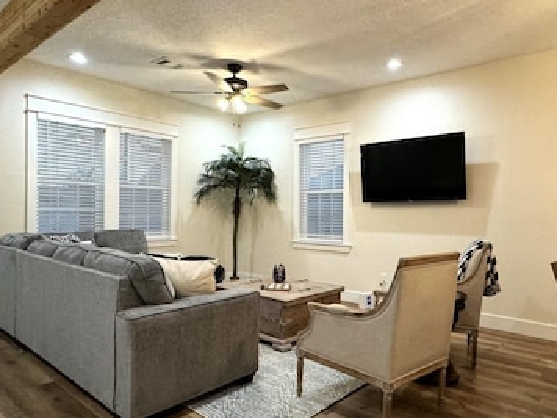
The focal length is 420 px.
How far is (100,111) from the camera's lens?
5.09 m

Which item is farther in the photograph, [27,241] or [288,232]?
[288,232]

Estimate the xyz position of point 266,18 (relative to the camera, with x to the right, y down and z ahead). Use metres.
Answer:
(-0.09, -1.53, 3.41)

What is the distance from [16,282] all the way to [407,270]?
3.14 meters

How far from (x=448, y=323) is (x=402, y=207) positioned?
2543 mm

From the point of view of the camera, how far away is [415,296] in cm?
223

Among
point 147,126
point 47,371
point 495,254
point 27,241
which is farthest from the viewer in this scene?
point 147,126

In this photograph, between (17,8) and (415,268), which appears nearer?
(415,268)

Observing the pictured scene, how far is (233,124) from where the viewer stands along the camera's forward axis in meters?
6.70

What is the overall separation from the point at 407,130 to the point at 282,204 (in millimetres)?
2111

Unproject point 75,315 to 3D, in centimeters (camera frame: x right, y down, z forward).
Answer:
(-127, 67, 262)

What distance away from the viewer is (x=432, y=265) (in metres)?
2.29

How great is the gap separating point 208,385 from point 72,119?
3.67 meters

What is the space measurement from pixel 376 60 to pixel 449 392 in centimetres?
316

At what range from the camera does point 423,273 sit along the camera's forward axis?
223cm

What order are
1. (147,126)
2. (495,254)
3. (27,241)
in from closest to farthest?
1. (27,241)
2. (495,254)
3. (147,126)

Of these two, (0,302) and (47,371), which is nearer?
(47,371)

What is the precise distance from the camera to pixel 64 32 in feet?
12.4

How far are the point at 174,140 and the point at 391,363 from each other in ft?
15.1

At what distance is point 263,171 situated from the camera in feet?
20.3

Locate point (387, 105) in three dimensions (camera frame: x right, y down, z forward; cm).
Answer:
(132, -125, 509)

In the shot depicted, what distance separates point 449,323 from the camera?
2548 millimetres

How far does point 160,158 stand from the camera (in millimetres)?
5787
